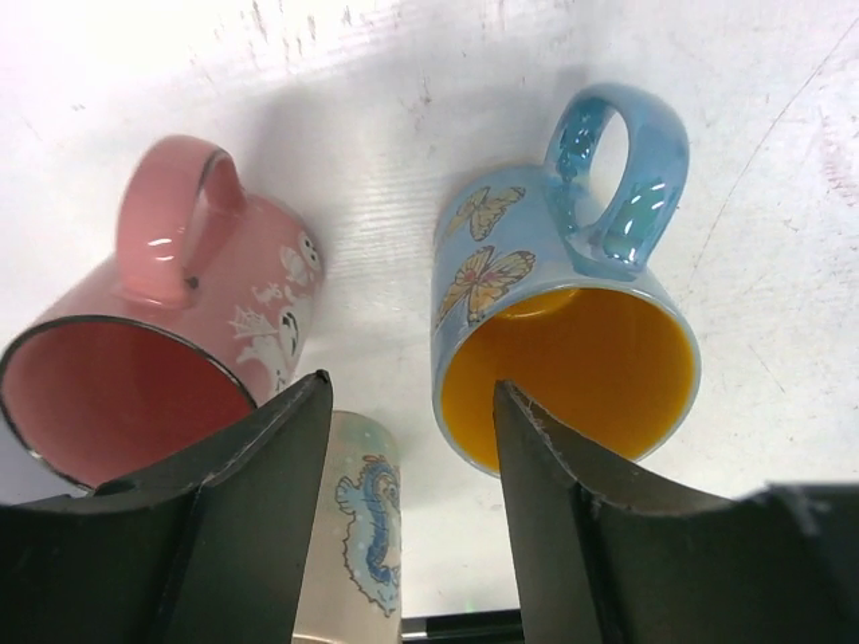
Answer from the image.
Q: Compared with the jaws, is the beige cup seen at (356, 523) on the left or the right?
A: left
Q: Give a pixel on the blue butterfly mug, and its distance along the optical axis in cm.
A: (565, 361), 24 centimetres
